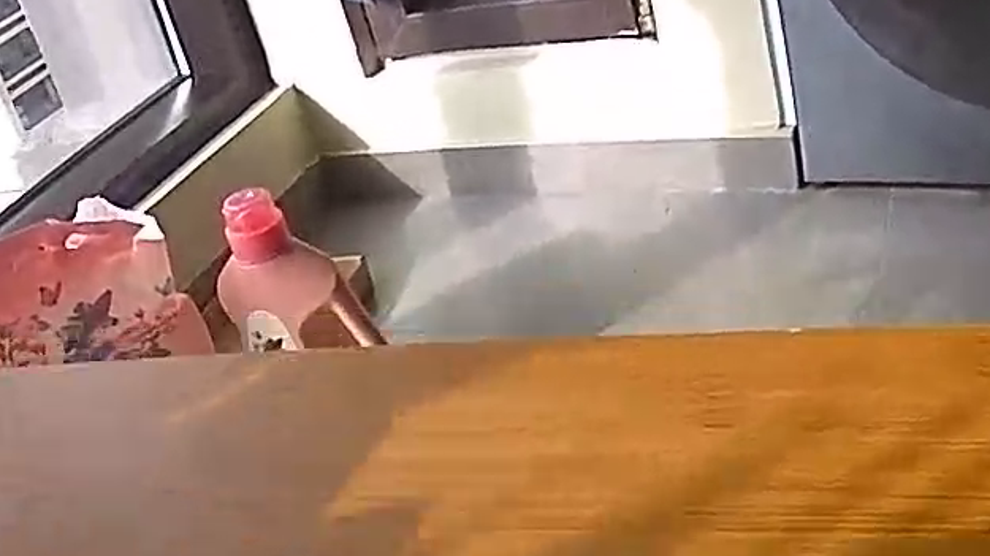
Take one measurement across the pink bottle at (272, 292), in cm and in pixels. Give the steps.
True size ≈ 12.0 cm
Edge pixels: (231, 320), (327, 256)
Size in pixels = √((327 - 231)² + (320 - 256)²) = 115 px
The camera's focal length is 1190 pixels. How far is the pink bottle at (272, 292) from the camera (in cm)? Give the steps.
Distance = focal length × true size / size in pixels = 1190 × 12.0 / 115 = 124.2 cm
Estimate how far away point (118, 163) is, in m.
1.571
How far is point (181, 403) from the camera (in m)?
0.408
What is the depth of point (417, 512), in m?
0.321
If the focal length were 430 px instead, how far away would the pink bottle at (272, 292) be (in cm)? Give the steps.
Distance = focal length × true size / size in pixels = 430 × 12.0 / 115 = 44.9 cm
